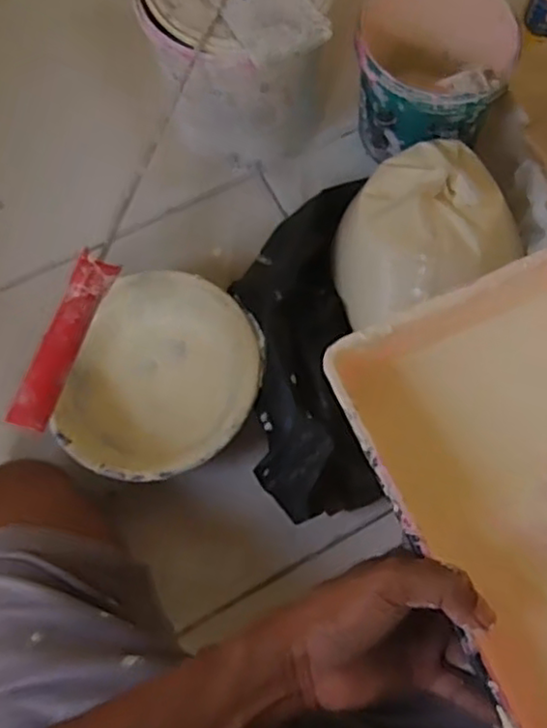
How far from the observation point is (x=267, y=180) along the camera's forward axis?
79.4cm

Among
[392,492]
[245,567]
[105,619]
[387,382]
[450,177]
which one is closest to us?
[392,492]

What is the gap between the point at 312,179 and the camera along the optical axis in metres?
0.806

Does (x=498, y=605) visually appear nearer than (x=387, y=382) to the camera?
Yes

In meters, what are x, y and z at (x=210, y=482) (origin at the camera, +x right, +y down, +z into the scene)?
(-0.061, 0.116, 0.693)

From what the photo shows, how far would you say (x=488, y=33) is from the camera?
0.680 metres

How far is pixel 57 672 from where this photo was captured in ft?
1.527

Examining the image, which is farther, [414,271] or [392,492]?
[414,271]

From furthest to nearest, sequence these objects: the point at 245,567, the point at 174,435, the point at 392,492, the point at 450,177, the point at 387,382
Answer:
the point at 174,435
the point at 245,567
the point at 450,177
the point at 387,382
the point at 392,492

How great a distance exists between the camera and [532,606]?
1.189 ft

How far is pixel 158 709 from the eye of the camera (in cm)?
32.5

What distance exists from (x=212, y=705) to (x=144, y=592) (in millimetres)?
246

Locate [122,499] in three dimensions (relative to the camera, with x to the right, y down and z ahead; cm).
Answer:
(-14.5, 13.1, 69.1)

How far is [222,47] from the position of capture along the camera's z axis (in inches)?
23.93

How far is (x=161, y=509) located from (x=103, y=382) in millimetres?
140

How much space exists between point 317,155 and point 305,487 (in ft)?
1.394

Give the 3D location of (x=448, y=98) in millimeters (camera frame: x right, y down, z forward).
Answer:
(171, -260, 630)

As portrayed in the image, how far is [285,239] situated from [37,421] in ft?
1.012

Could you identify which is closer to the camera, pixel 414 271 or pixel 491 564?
pixel 491 564

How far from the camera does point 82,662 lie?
0.466 metres

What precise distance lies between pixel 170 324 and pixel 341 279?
185 millimetres

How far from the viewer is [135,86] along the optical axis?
34.55 inches

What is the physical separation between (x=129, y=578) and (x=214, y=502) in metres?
0.147
